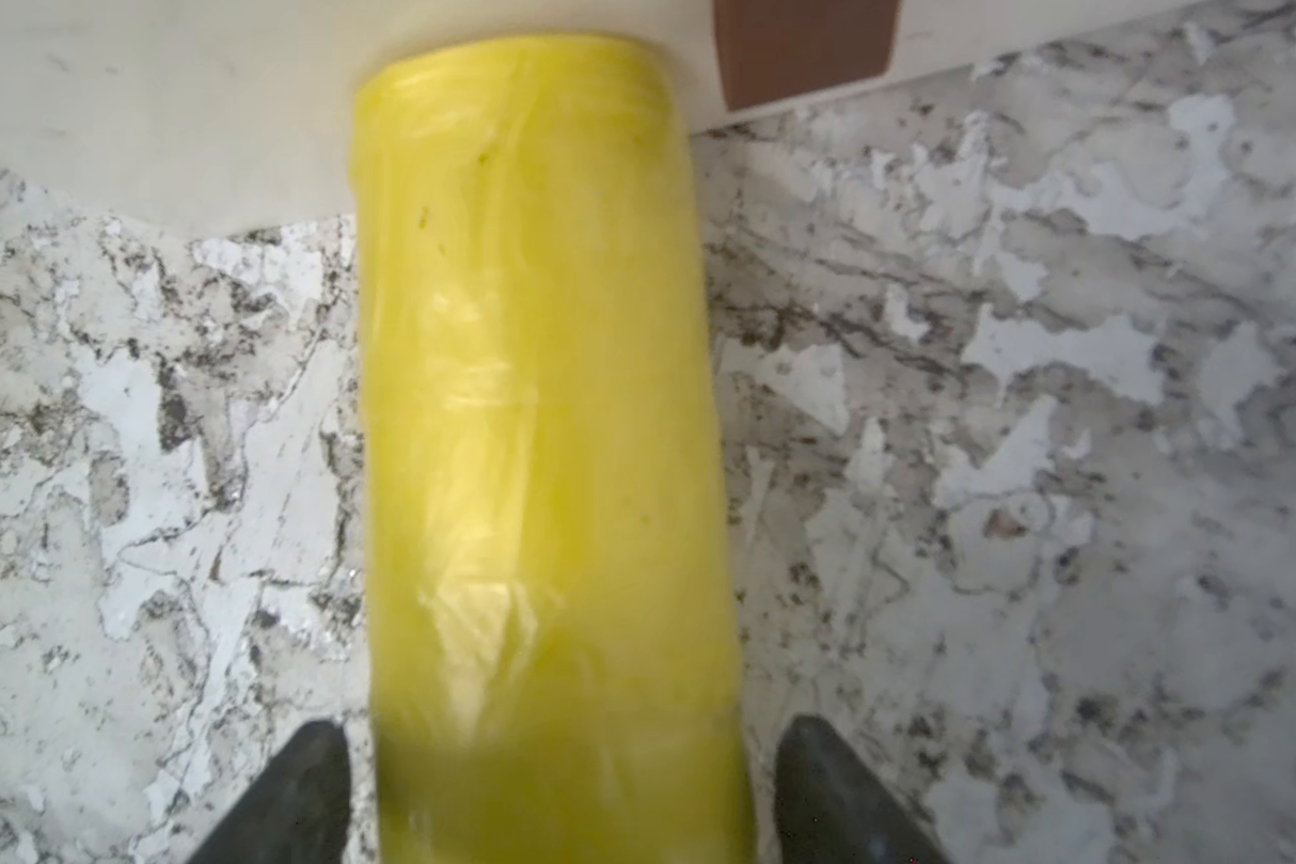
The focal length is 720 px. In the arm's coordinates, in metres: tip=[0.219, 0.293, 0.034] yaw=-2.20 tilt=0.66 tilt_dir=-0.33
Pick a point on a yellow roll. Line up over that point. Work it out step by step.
Yellow roll: pixel (548, 563)
Spot straight below the gripper: (546, 766)
Gap right in the picture ≈ 0.004 m
Gap up in the picture ≈ 0.025 m
Picture right, in the arm's axes = (cos(yaw), sin(yaw)) = (cos(-2.20), sin(-2.20)) = (-0.589, -0.808)
Picture up, in the arm's axes = (-sin(yaw), cos(yaw)) = (0.808, -0.589)
Move = gap right × picture right + gap up × picture up = 0.004 × (-0.589, -0.808) + 0.025 × (0.808, -0.589) = (0.018, -0.018) m
Target = tip + move = (0.219, 0.293) + (0.018, -0.018) = (0.237, 0.275) m
Length of the move = √(0.018² + (-0.018)²) = 0.025 m
Lined up to begin with (within 0.02 m)? 0.025 ≥ 0.02, so no
